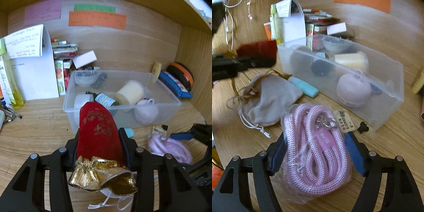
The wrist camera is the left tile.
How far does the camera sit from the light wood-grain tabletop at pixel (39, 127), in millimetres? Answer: approx. 194 mm
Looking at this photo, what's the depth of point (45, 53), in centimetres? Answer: approx. 19 cm
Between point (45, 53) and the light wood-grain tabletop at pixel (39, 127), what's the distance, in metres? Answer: approx. 0.18 m
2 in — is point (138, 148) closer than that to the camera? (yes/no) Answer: no
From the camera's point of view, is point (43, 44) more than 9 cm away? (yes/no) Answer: yes
